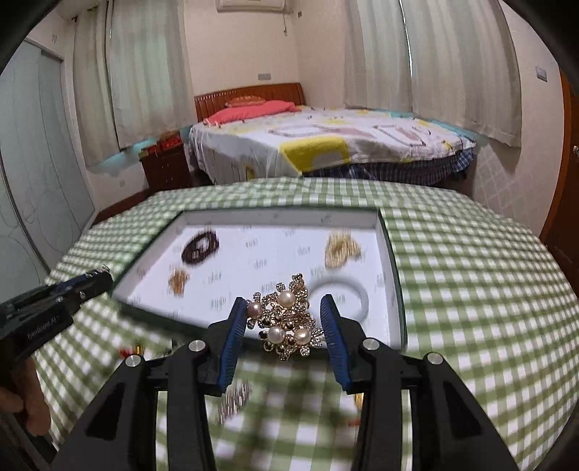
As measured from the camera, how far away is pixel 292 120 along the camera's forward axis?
1.110 metres

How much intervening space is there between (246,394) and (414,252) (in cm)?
25.9

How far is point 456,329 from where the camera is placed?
0.160 m

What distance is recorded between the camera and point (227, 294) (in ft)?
0.790

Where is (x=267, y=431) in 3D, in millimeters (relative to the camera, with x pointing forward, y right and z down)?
(124, -11, 137)

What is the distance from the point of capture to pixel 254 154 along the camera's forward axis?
2.139 feet

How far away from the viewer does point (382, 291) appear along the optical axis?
0.217 metres

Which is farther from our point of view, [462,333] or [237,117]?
[237,117]

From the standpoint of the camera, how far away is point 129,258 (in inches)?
12.84

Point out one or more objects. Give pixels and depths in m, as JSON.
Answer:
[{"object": "silver brooch", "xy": [232, 400], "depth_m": 0.145}, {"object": "gold pearl brooch", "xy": [288, 319], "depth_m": 0.124}]

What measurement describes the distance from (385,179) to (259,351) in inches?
29.77

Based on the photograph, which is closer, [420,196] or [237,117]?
[420,196]

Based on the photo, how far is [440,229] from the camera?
0.291 meters

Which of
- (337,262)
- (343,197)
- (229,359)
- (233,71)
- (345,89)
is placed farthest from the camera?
(233,71)

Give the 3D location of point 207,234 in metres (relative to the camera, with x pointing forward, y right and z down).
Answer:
(0.336, -0.119, -0.021)

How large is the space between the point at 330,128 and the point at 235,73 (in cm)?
210.9

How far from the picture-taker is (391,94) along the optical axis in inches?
50.66

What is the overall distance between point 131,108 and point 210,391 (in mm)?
2536
